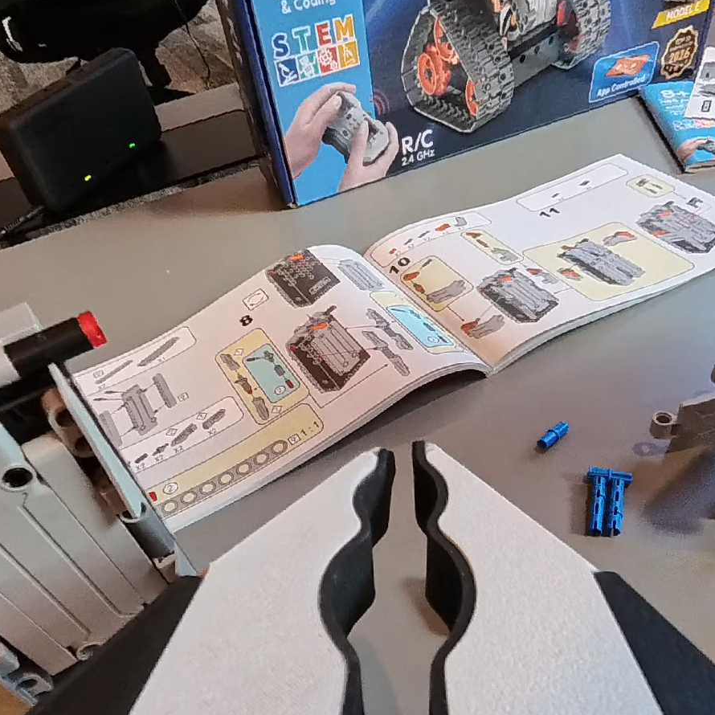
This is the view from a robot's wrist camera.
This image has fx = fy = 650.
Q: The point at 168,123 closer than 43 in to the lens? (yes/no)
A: yes
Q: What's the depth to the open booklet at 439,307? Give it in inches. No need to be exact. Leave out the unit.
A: 13
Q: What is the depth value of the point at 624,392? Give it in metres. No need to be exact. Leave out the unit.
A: 0.27
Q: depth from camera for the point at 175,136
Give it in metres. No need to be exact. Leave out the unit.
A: 0.57
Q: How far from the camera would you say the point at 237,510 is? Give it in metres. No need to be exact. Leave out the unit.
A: 0.25
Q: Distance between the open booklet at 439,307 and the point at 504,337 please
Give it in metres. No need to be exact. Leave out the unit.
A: 0.04
